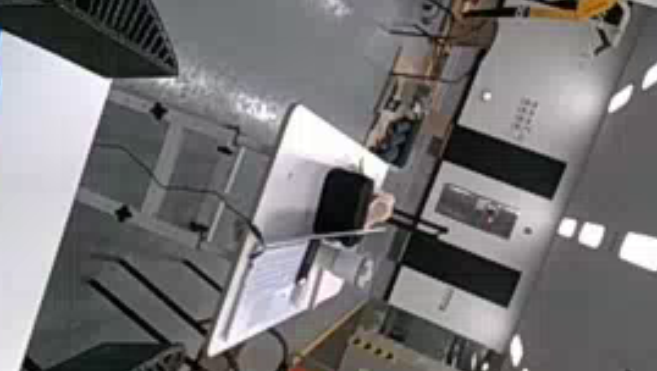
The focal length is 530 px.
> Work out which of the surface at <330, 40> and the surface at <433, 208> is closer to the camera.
surface at <330, 40>
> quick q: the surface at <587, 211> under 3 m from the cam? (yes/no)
no
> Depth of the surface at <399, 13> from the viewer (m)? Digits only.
4.21
